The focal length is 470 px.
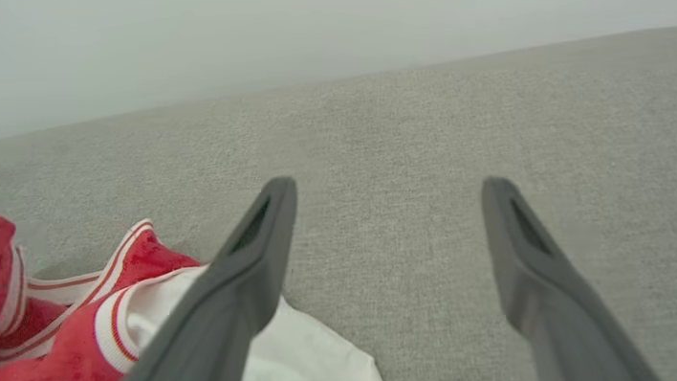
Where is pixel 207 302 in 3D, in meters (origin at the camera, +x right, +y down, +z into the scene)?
(-0.021, 0.018, 0.079)

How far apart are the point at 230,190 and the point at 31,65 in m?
0.527

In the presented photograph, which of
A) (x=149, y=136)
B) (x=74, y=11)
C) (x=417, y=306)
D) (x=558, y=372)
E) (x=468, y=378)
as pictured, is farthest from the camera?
(x=74, y=11)

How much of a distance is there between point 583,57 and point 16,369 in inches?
17.01

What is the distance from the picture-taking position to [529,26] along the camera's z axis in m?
0.568

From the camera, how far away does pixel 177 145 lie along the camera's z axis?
411mm

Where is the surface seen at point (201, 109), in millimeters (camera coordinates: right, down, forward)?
(-134, -80, 467)

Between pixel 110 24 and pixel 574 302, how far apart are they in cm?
68.9

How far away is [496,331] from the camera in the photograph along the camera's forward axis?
214 mm

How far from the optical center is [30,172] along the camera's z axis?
0.441 meters

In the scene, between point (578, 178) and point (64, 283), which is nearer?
point (578, 178)

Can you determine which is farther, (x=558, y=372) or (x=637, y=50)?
(x=637, y=50)

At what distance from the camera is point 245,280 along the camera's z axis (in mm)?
83

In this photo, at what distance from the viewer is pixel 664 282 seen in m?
0.214

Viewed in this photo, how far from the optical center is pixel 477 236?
0.835 feet

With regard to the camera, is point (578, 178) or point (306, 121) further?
point (306, 121)

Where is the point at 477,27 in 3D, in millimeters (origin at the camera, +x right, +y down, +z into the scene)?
(179, -211, 577)

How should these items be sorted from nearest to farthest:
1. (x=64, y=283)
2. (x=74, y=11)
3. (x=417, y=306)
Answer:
(x=417, y=306), (x=64, y=283), (x=74, y=11)

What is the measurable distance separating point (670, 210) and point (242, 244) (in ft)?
0.824

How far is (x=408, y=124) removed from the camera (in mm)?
349

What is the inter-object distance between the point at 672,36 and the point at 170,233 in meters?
0.443

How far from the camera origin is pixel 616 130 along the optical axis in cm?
29.4

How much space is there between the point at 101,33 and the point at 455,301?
612 millimetres
